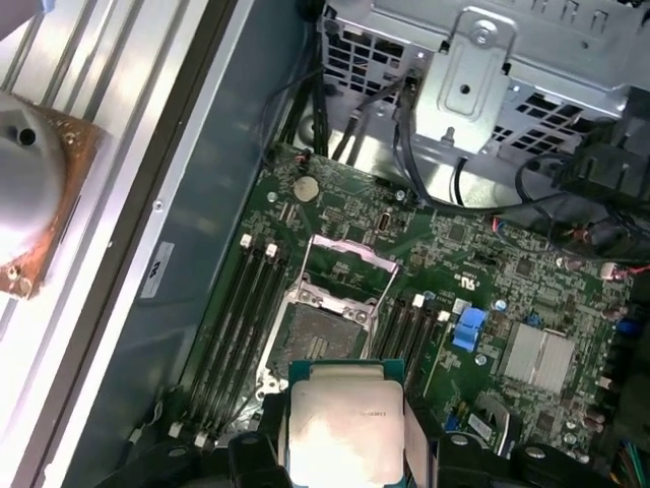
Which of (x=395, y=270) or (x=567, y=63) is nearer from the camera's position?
(x=567, y=63)

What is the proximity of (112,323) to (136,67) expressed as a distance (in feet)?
0.904

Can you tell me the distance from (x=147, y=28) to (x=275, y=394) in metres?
0.348

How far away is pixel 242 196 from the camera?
1.001 feet

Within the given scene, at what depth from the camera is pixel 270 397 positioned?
144 millimetres

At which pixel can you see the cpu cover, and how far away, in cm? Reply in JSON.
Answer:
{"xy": [349, 266], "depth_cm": 31.4}

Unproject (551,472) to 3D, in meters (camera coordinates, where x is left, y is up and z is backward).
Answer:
(-0.056, -0.055, -0.097)

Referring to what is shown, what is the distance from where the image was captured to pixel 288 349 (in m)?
0.307

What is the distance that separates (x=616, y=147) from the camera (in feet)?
0.791

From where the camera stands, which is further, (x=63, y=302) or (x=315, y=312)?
(x=63, y=302)

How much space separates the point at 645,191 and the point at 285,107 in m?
0.256

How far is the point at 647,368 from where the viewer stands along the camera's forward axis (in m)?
0.274

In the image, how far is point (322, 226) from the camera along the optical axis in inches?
12.47

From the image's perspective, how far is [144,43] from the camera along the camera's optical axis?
350 millimetres

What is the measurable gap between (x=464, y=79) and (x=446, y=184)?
105 millimetres

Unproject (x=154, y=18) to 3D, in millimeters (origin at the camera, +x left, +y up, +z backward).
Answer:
(148, 202, -351)

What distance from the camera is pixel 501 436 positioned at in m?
0.236

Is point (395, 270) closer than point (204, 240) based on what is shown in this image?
No
